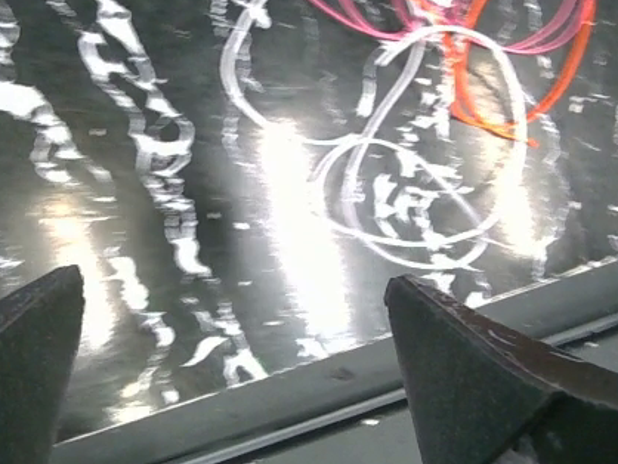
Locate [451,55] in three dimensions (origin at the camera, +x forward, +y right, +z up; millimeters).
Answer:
(307, 74, 92)

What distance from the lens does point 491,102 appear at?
315 millimetres

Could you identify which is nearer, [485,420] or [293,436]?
[485,420]

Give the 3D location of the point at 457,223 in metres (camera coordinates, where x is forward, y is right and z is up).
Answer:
(0.320, 0.079, 0.005)

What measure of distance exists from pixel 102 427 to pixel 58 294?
0.654ft

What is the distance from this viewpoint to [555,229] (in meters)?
0.33

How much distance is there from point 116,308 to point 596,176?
10.62 inches

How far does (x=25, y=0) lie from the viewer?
0.849 ft

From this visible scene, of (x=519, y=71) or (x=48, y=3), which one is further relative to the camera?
(x=519, y=71)

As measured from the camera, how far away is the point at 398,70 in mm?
302

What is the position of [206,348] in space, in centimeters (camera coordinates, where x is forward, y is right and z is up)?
(30.0, -5.4, -6.1)

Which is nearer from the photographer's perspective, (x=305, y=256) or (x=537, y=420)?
(x=537, y=420)

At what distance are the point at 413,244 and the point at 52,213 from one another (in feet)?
0.62

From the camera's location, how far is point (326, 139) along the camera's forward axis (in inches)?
11.76

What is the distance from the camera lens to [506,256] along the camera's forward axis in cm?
32.9

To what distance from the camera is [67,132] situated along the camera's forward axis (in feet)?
0.89

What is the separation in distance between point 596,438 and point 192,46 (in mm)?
254

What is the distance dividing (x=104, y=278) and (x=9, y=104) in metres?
0.10

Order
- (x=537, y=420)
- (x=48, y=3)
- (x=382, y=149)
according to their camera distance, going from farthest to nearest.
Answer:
(x=382, y=149), (x=48, y=3), (x=537, y=420)

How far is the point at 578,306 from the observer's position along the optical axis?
0.35 m

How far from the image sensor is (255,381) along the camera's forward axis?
309 mm

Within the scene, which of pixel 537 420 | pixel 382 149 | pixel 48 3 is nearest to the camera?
pixel 537 420

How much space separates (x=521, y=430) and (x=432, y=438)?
0.129ft
